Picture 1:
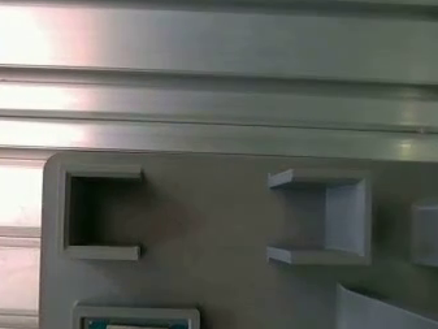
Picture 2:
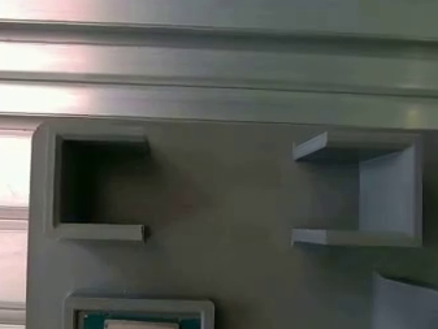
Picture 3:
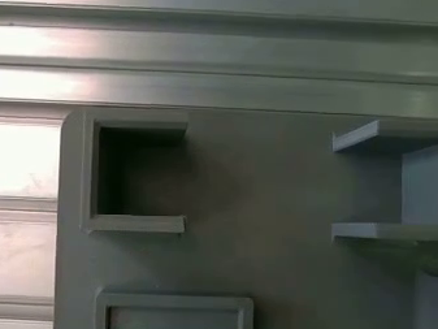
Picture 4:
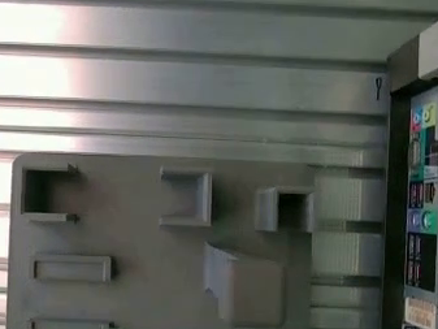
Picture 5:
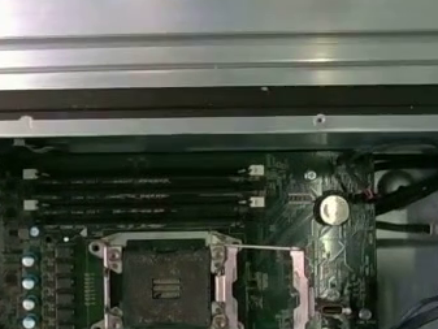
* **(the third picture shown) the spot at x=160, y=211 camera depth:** 20.0 centimeters
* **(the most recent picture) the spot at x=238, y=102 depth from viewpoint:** 20.6 centimeters
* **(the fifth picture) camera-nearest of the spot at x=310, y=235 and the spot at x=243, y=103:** the spot at x=243, y=103
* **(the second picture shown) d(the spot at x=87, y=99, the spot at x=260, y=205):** 8.5 centimeters
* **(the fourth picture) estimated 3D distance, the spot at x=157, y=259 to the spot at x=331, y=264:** 12.8 centimeters
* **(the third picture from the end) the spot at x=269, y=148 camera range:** 20.9 centimeters
